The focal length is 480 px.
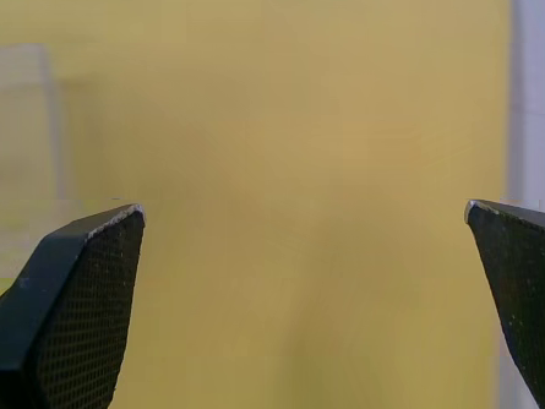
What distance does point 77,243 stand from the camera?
0.07m

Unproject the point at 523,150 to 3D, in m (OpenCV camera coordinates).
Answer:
(0.107, -0.023, 0.204)

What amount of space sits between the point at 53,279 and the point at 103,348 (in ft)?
0.06

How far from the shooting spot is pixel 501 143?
19.3 cm

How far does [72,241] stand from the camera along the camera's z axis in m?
0.07

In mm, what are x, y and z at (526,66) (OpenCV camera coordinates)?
(126, -68, 234)

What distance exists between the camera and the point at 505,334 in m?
0.09

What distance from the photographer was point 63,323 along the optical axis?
63 mm

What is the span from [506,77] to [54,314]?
221 millimetres

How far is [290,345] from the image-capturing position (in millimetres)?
117

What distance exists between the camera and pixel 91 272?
0.07 metres

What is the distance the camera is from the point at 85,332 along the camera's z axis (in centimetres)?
7.1

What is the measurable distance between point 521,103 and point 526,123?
0.01 m

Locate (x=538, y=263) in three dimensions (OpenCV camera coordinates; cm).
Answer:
(4.3, 1.0, 7.8)

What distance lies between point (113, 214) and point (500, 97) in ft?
0.61

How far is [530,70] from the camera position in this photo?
0.763 feet
